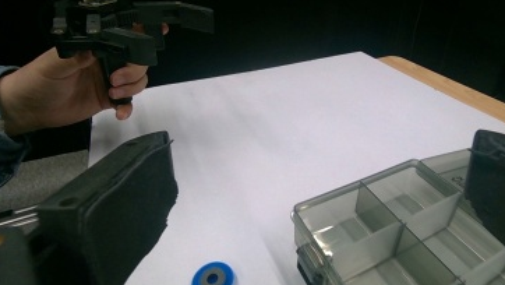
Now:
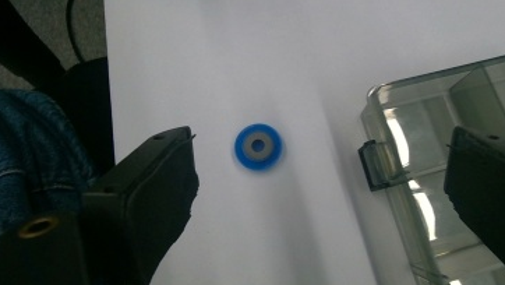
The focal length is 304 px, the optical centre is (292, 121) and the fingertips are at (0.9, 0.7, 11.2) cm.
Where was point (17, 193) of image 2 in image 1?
out of view
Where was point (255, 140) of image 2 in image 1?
[210, 274]
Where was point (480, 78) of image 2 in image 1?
[371, 198]
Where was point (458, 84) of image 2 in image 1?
[358, 205]
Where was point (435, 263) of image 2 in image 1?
out of view
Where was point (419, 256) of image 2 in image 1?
out of view
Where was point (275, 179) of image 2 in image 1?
out of view
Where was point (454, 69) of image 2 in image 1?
[344, 187]
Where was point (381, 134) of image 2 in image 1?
[306, 237]
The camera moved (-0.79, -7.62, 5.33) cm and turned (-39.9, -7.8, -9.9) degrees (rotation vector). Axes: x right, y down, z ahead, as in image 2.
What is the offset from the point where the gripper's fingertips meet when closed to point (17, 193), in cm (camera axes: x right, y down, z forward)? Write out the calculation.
Match in image 1: out of view, so can't triangulate
Depth by eye ≈ 18.9 cm
Right of the camera ≈ -17.3 cm
Down from the camera ≈ 4.5 cm
From the fingertips = (right, down, depth) - fingertips = (-17.3, 4.5, 18.9) - (0.9, 0.7, 11.2) = (-18.2, 3.8, 7.7) cm
Between the fingers? no
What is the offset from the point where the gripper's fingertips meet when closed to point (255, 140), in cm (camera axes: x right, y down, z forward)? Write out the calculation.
Match in image 1: (210, 274)
Lens distortion: small
With the camera's turn undone = (210, 274) rotated by (39.9, 7.8, 9.9) degrees = (254, 38)
Disparity in y = 38 - 140 = -102 px
Pixels from centre = 38 - 121 = -83 px
Depth = (focal length × move down - pixels from centre × move ahead) / disparity = (304 × (-7.62) - (-83) × 5.33) / (-102) = (-2316.48 - (-442.39)) / (-102) = -1874.09 / (-102) = 18.4 cm
Right of the camera = (x - centre x) × depth / focal length = (255 - 292) × 18.4 / 304 = -2.2 cm
Down from the camera = (y - centre y) × depth / focal length = (140 - 121) × 18.4 / 304 = 1.1 cm
From the fingertips = (right, down, depth) - fingertips = (-2.2, 1.1, 18.4) - (0.9, 0.7, 11.2) = (-3.1, 0.4, 7.2) cm
Between the fingers? no
